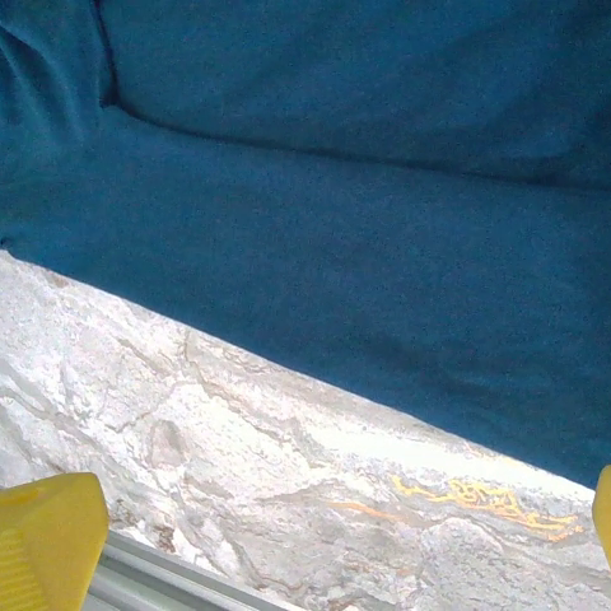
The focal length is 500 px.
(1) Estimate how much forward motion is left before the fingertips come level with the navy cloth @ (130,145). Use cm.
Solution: 21.6 cm
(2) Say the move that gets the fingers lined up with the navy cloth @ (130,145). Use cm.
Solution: 11.9 cm left; 3.6 cm up
